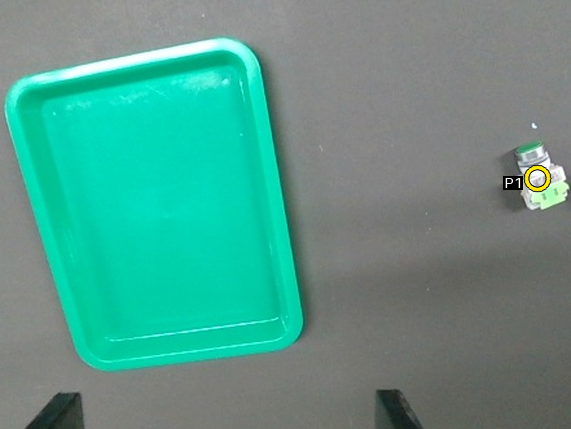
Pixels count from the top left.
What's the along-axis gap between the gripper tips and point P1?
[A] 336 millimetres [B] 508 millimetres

A

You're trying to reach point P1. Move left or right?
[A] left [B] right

B

